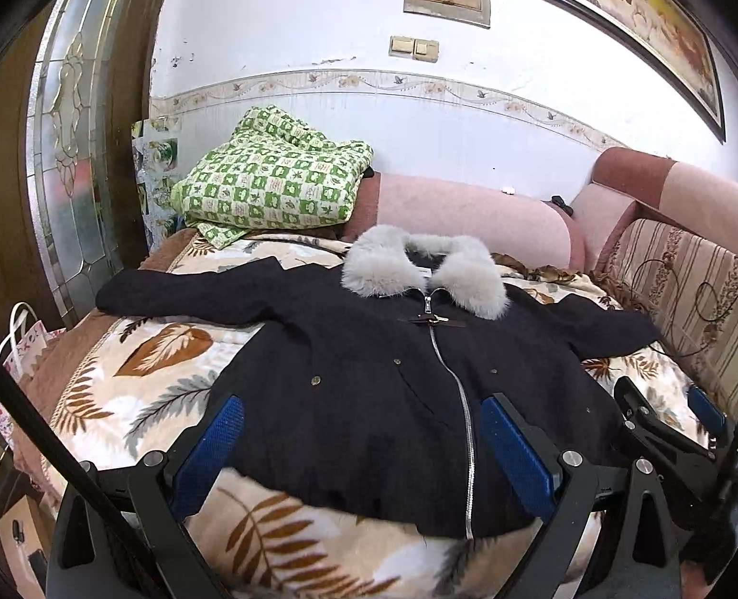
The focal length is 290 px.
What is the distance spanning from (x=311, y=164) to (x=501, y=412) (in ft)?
2.33

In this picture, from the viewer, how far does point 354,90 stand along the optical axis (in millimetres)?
825

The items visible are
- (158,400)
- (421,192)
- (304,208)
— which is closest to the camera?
(158,400)

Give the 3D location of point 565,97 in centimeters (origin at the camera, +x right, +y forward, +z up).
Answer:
(77.1, 75.0, 80.3)

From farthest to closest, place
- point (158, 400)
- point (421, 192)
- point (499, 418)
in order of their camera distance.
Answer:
1. point (421, 192)
2. point (158, 400)
3. point (499, 418)

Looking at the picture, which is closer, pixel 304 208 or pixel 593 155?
pixel 304 208

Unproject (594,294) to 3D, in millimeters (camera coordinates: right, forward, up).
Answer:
(679, 697, 23)

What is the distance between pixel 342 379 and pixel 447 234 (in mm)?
576

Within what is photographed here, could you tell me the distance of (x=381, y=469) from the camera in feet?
0.71

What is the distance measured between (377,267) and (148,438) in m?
0.46

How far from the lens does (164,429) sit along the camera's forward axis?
0.25m

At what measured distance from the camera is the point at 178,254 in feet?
2.11

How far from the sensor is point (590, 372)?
1.327 feet

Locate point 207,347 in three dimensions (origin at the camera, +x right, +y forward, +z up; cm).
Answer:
(-23.7, 38.2, -6.8)

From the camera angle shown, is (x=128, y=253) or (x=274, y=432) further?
(x=128, y=253)

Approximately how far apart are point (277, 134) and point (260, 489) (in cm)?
95.8

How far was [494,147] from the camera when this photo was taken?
89.6 cm

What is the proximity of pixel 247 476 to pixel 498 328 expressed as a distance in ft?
1.49

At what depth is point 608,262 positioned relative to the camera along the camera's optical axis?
746 mm

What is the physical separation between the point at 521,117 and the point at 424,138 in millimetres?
391

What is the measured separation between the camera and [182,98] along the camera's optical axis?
79.8 centimetres

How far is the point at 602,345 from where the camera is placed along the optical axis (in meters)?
0.43
